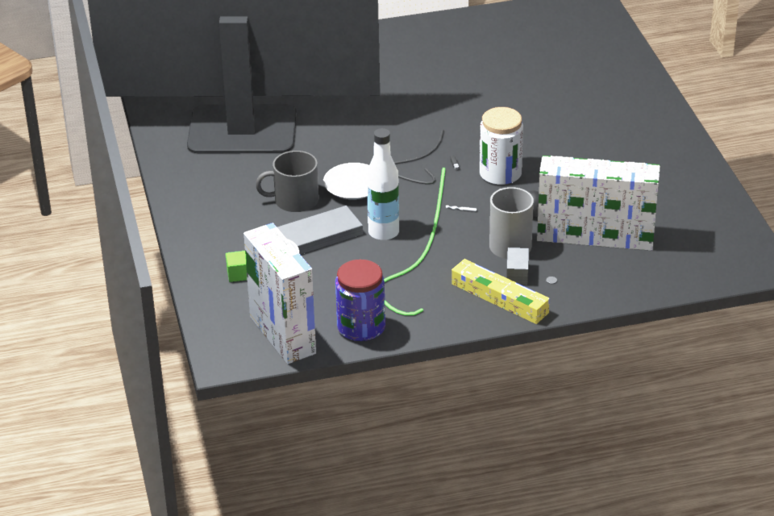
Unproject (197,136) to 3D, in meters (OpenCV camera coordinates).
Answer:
(-0.392, -0.252, 4.084)

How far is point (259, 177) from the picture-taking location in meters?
3.870

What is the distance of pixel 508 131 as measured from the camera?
3.870m

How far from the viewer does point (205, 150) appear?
159.36 inches

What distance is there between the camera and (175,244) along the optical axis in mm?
3816

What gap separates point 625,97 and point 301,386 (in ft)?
3.490

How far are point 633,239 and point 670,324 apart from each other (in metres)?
1.086

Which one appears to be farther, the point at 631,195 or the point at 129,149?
the point at 129,149

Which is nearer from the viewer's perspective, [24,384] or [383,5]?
[24,384]

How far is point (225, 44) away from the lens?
3.952 m

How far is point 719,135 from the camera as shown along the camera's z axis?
5.442 metres

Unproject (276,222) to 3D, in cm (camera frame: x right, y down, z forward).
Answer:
(-21.7, -6.9, 386.5)

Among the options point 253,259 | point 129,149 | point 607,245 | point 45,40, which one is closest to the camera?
point 253,259

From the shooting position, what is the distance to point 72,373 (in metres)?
4.703

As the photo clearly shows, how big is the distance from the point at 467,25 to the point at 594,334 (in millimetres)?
858

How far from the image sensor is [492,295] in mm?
3650

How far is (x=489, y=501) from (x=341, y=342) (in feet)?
2.997
